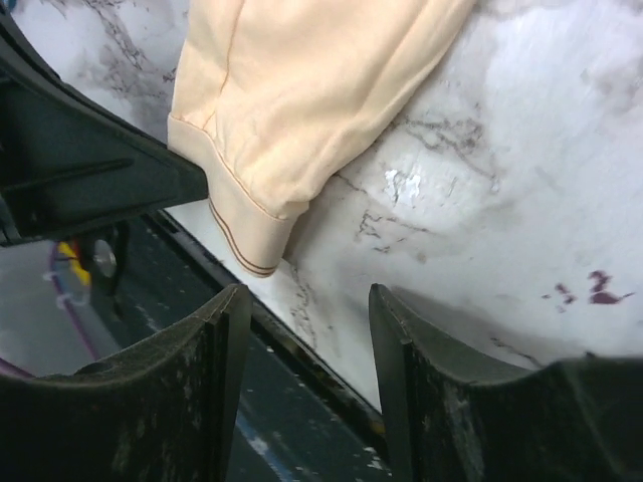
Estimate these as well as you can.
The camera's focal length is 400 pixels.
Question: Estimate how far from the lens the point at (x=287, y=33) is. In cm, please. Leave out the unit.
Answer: 13.4

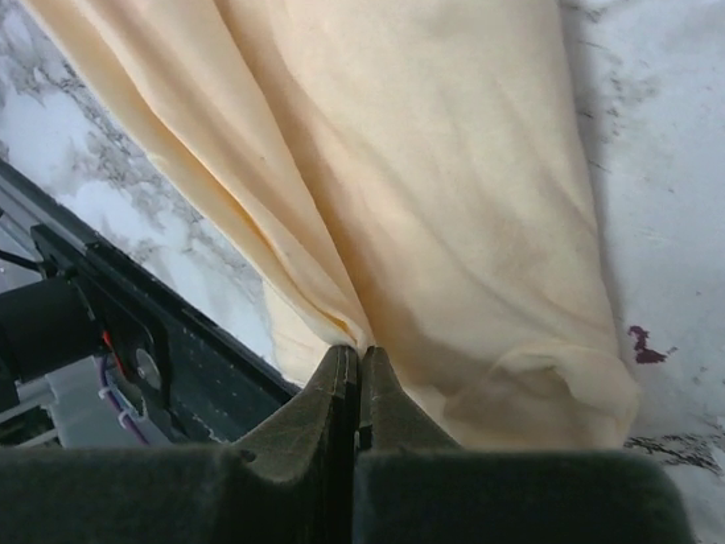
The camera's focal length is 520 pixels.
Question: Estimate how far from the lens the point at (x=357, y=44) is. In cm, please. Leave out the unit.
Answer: 13.8

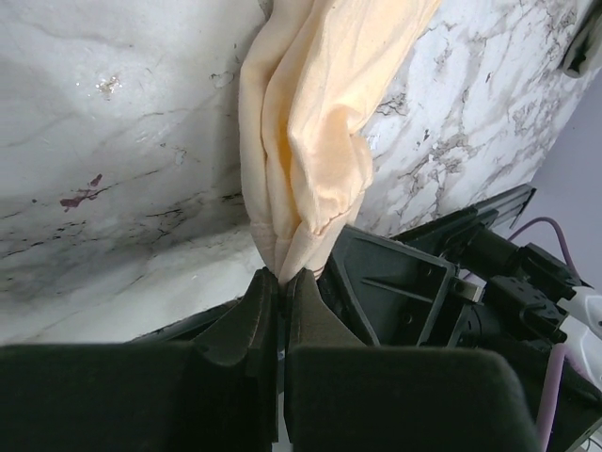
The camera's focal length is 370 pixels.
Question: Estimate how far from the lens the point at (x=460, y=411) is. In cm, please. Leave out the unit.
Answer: 3.0

